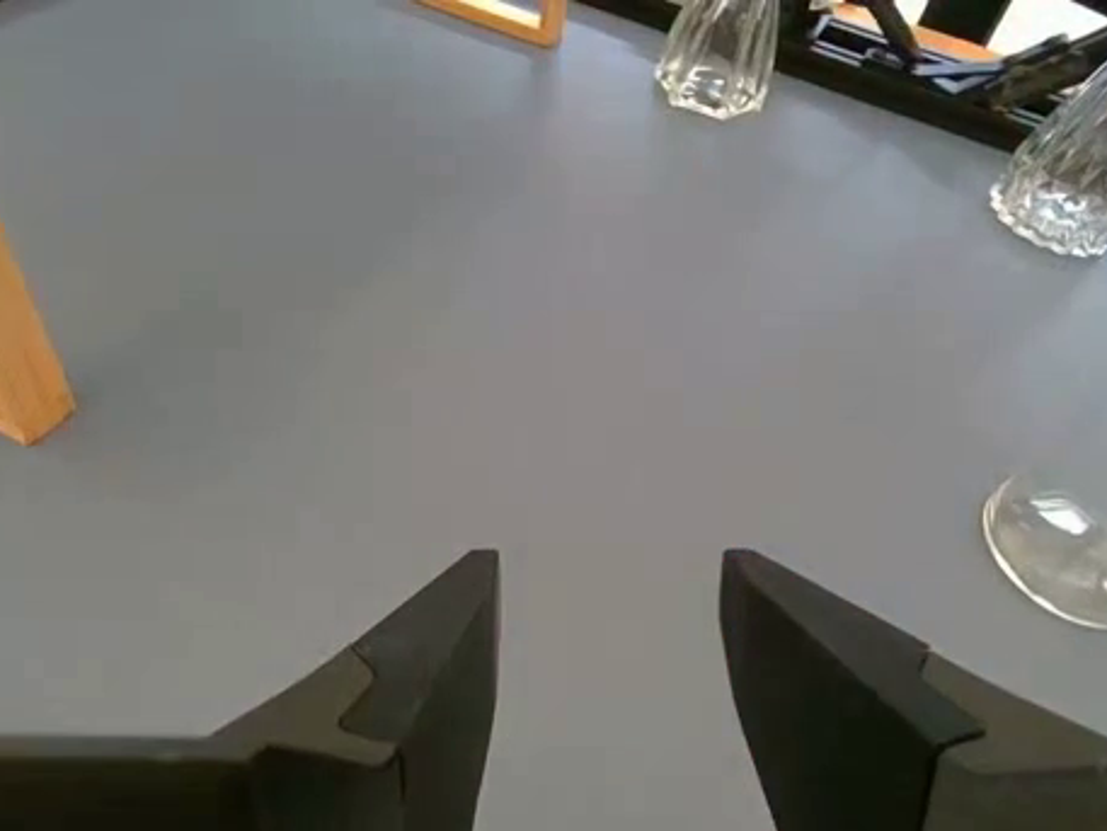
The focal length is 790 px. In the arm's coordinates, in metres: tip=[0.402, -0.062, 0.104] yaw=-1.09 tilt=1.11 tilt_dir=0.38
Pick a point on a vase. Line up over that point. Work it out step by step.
Vase: at (1074, 190)
Spot straight below the gripper: (496, 826)
Gap right in the picture ≈ 0.278 m
Gap up in the picture ≈ 0.301 m
Picture right, in the arm's axes = (cos(yaw), sin(yaw)) = (cos(-1.09), sin(-1.09)) = (0.462, -0.887)
Picture up, in the arm's axes = (-sin(yaw), cos(yaw)) = (0.887, 0.462)
Move = gap right × picture right + gap up × picture up = 0.278 × (0.462, -0.887) + 0.301 × (0.887, 0.462) = (0.395, -0.108) m
Goal = tip + move = (0.402, -0.062) + (0.395, -0.108) = (0.797, -0.170) m
Distance to move = √(0.395² + (-0.108)²) = 0.409 m
Already lined up (within 0.02 m)? 0.409 ≥ 0.02, so no
